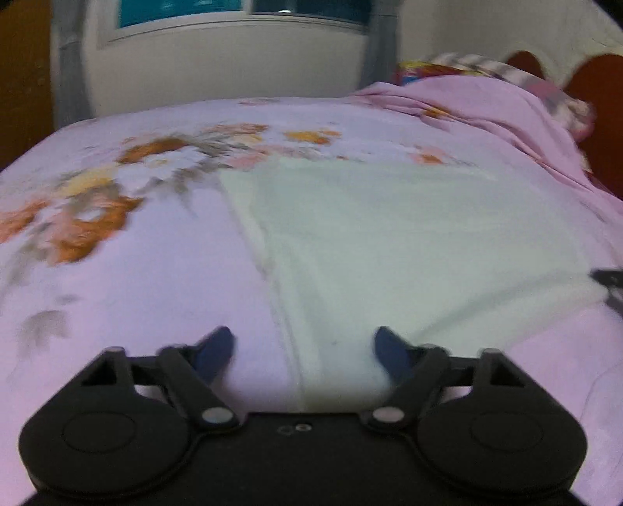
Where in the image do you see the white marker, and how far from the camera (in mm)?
I can't find the white marker in this picture.

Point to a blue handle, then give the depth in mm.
I don't see the blue handle anywhere in the frame.

Where in the image do you see a floral bedsheet, and how far from the camera (in mm)?
(136,272), 172 mm

The spot at pixel (361,73) — depth? Use mm.
1444 mm

